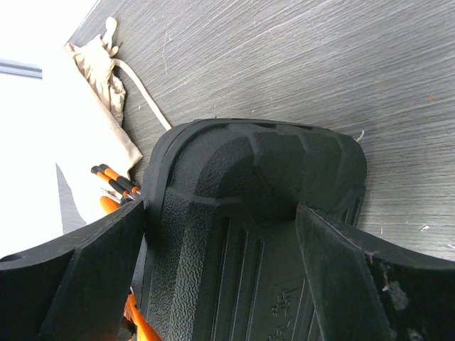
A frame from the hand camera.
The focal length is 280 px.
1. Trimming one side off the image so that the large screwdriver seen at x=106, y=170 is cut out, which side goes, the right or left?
Left.
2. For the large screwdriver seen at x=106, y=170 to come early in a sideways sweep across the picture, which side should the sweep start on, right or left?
Left.
